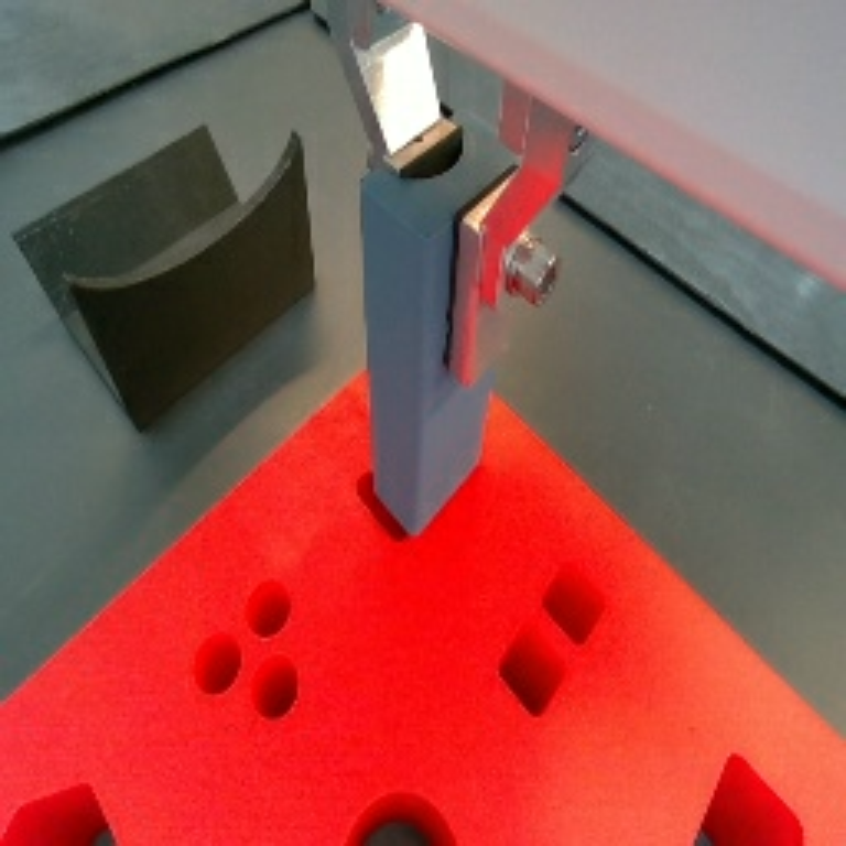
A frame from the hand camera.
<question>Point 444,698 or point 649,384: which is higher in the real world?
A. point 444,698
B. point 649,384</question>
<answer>A</answer>
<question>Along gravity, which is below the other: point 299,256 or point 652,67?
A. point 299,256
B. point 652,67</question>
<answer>A</answer>
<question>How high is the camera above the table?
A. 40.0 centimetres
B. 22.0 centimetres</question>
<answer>B</answer>
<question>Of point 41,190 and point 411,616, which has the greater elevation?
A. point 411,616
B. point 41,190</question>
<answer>A</answer>
